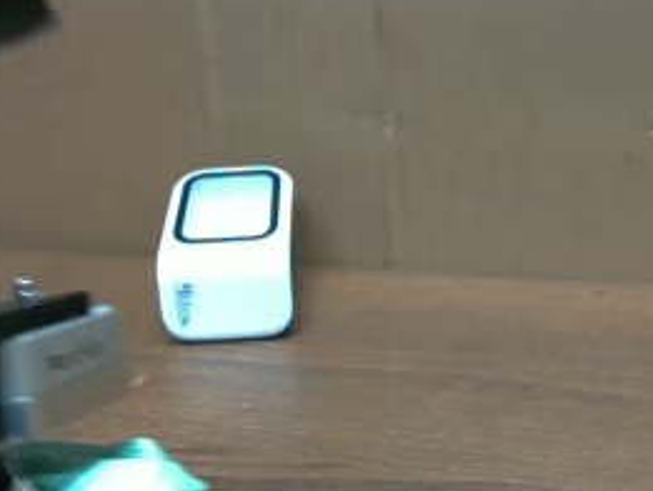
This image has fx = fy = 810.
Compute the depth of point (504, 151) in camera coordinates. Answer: Approximately 59.7 cm.
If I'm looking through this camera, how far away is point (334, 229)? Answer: Approximately 66.4 cm.
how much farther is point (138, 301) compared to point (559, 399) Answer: Approximately 17.6 cm.
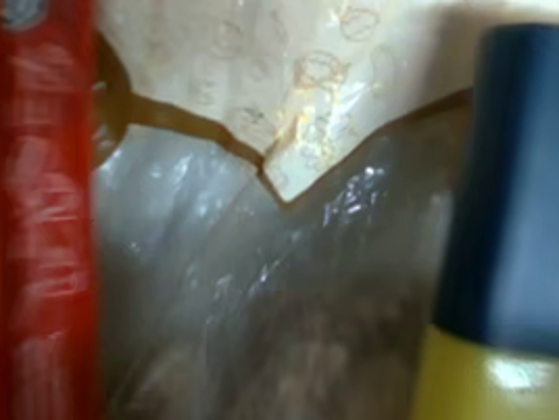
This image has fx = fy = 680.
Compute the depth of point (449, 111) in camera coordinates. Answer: Approximately 8.5 cm.
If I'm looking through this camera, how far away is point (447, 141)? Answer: Approximately 8.5 cm.
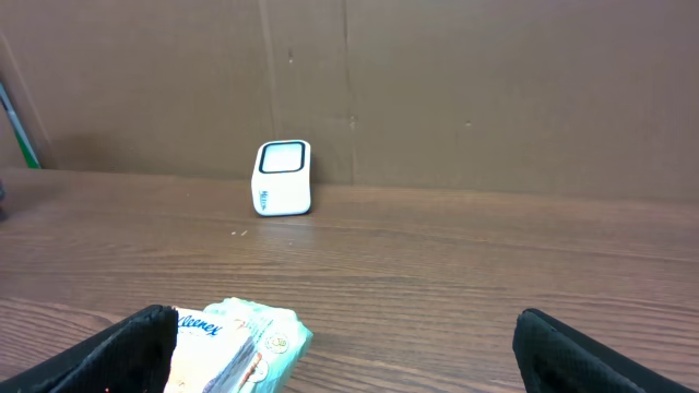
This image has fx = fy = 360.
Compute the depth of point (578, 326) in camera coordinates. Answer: Approximately 32.5 cm.
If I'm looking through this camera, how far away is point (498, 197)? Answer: Approximately 58.0 cm.
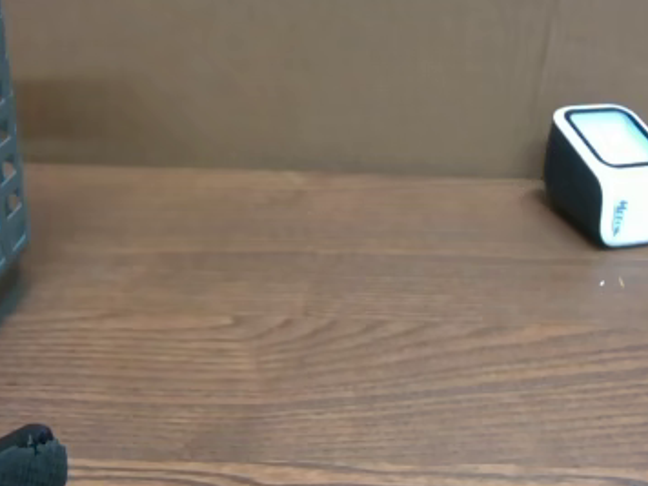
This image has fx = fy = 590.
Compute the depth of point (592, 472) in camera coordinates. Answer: Approximately 29.1 cm.
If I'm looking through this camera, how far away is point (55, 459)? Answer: Approximately 9.6 cm.
